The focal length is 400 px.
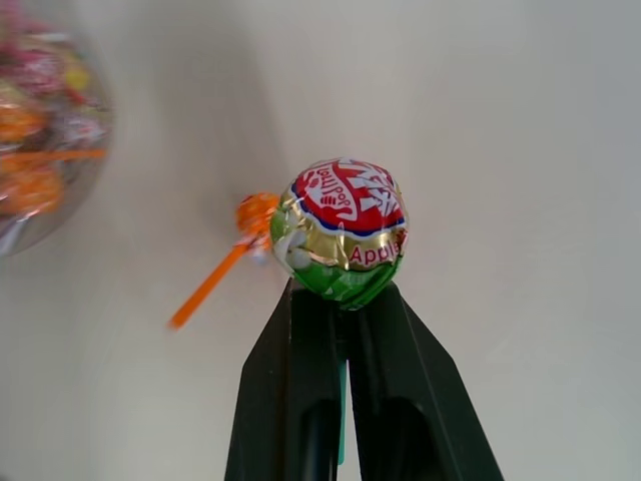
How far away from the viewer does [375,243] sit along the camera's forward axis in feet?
0.227

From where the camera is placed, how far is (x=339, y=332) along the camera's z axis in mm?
76

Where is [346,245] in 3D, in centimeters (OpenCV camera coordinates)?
(0.6, 0.1, 6.9)

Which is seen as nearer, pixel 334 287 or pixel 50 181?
pixel 334 287

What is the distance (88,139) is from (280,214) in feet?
0.523

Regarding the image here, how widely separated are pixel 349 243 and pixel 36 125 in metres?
0.165

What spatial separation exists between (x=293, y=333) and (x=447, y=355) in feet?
0.087

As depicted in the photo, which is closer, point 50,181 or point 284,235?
point 284,235

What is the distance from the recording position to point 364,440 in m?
0.067

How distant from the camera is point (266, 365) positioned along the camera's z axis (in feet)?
0.214

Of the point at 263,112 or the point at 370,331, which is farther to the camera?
the point at 263,112

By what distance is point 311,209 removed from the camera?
7.3cm

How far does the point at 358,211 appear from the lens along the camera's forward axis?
7.1 cm

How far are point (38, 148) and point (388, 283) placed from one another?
0.552 ft

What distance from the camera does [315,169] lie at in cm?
8.0

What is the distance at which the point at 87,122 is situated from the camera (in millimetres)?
191

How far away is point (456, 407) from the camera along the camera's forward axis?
6.0 centimetres

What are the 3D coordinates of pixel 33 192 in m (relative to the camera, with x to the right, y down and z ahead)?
(-0.126, -0.021, 0.177)

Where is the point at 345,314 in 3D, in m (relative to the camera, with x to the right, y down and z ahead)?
(0.006, 0.014, 0.076)

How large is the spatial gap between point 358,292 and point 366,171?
24mm
